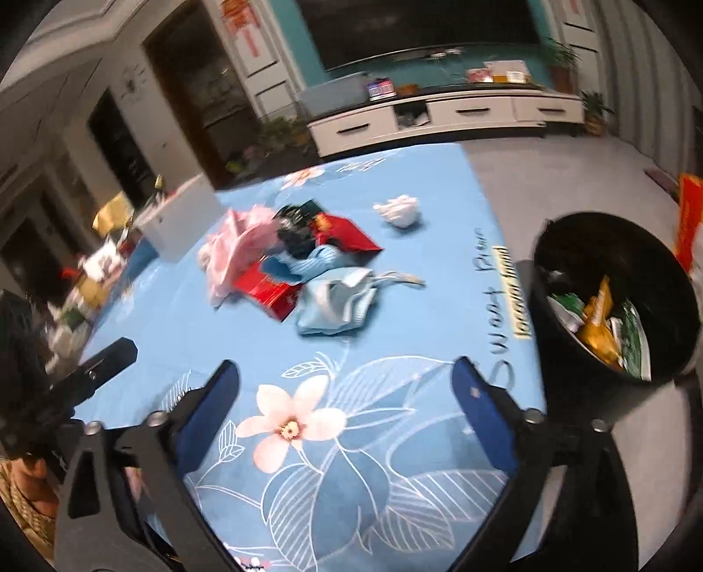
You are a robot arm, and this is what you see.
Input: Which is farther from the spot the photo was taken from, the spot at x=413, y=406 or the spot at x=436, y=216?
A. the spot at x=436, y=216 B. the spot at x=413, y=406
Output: A
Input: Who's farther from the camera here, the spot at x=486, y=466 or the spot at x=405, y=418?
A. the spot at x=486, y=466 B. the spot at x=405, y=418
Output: B
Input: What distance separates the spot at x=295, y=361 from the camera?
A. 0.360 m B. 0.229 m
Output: B
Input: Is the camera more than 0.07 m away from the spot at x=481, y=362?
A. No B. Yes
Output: B
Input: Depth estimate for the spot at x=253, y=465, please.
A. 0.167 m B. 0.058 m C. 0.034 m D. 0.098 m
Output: A
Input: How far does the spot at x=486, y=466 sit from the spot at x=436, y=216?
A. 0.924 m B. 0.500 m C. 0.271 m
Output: C
